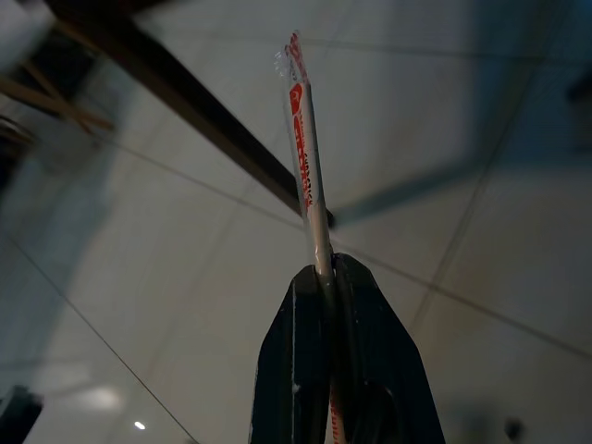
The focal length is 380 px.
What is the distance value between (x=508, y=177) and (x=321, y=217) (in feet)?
2.97

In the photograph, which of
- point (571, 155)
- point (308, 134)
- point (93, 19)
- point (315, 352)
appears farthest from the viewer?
point (571, 155)

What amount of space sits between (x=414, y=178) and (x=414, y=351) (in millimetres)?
923

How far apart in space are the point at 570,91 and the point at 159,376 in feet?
4.05

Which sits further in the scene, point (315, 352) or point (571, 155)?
point (571, 155)

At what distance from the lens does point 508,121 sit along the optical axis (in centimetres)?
91.0

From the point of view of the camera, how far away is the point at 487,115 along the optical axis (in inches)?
36.86

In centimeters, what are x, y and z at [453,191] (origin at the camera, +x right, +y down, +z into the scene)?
(37.3, -6.5, 89.4)

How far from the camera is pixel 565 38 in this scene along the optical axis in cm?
93.1

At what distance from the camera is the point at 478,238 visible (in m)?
0.83

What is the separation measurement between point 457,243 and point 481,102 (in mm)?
388

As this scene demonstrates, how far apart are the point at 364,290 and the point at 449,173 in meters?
0.92

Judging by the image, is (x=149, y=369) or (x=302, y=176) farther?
(x=149, y=369)

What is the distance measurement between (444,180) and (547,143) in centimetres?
23.7

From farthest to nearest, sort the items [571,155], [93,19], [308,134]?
1. [571,155]
2. [93,19]
3. [308,134]

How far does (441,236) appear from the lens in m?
0.86

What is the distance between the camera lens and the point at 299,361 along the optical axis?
0.07 metres

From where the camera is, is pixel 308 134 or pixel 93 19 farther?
pixel 93 19

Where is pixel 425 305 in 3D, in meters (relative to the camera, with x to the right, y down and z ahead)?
(0.280, 0.190, 0.815)

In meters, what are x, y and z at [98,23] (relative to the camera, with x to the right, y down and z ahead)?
(-0.212, -0.208, 0.398)

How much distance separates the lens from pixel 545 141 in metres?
0.86

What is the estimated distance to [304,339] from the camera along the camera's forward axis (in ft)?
0.24

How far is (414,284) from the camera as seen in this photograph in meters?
0.84
